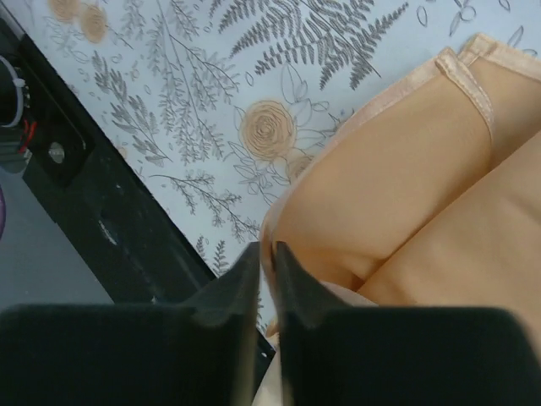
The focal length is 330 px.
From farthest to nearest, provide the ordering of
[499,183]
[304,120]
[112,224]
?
[112,224] > [304,120] > [499,183]

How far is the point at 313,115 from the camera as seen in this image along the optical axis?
20.7 centimetres

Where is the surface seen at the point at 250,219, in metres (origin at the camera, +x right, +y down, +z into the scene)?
(-0.015, 0.009, 0.244)

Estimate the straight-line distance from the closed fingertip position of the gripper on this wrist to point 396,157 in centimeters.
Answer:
8.2

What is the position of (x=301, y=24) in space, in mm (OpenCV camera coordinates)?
(18, -109, 197)

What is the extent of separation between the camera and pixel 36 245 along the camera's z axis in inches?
14.76

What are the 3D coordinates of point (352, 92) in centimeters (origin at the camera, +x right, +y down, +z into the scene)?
(4.8, -6.7, 19.3)

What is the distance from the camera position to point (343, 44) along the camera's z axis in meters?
0.19

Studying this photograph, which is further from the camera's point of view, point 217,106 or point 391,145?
point 217,106

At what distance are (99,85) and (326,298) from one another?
0.916 ft

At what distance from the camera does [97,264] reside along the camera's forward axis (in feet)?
1.09

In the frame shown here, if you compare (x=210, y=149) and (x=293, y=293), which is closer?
(x=293, y=293)

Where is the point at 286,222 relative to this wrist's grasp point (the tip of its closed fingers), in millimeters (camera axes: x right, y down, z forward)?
(9, -12, 17)

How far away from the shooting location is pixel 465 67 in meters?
0.16

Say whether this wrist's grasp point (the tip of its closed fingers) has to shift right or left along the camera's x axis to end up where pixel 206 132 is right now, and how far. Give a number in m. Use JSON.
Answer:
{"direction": "left", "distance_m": 0.045}

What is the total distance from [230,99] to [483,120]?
0.499 ft

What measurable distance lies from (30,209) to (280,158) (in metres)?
0.31

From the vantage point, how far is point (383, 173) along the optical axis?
172 millimetres

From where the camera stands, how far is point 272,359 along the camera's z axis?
0.27 meters

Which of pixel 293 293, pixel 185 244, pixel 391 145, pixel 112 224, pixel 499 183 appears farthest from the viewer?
pixel 112 224

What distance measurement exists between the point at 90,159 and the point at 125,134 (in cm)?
5.5

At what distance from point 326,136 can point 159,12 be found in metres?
0.15

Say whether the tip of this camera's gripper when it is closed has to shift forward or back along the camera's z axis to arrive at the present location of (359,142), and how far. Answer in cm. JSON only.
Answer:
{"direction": "forward", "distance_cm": 2.1}

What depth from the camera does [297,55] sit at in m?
0.20

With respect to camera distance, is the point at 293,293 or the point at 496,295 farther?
the point at 496,295

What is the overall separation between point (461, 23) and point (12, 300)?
553 millimetres

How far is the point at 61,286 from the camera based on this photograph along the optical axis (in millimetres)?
372
